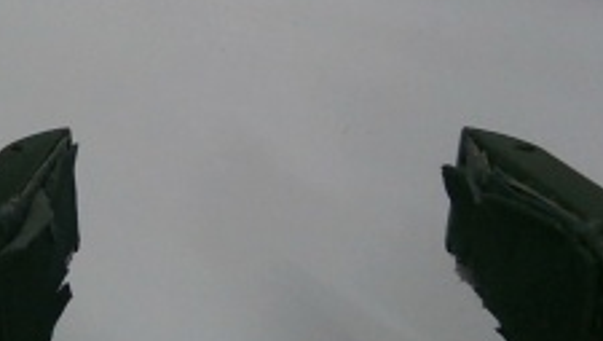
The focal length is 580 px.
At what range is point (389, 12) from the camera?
21.9 cm

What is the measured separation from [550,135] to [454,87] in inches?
1.27

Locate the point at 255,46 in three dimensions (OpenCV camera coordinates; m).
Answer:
(-0.018, -0.048, 0.225)

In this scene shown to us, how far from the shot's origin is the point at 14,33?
0.862 ft

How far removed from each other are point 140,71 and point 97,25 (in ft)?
0.137

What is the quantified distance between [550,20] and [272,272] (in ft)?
0.404

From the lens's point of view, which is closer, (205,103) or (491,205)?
(491,205)

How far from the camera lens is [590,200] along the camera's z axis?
8.0 centimetres

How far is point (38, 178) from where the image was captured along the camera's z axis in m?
0.079

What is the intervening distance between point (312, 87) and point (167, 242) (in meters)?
0.074

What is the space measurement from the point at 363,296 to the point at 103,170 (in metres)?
0.105

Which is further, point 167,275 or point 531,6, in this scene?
point 531,6

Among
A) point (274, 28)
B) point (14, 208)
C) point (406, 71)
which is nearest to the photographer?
point (14, 208)

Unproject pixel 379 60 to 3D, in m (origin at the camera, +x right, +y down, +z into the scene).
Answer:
(0.026, -0.039, 0.209)

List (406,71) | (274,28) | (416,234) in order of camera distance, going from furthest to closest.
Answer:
(274,28) > (406,71) > (416,234)

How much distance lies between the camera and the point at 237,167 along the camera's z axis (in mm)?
199

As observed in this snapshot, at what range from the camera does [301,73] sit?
0.213 metres

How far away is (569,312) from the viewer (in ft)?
0.256

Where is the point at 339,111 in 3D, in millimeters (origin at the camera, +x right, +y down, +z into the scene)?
(12, -20, 202)

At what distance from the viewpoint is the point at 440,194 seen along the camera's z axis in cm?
18.0

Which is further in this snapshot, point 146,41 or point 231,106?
point 146,41

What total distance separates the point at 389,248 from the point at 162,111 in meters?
0.100

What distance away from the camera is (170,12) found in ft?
0.809
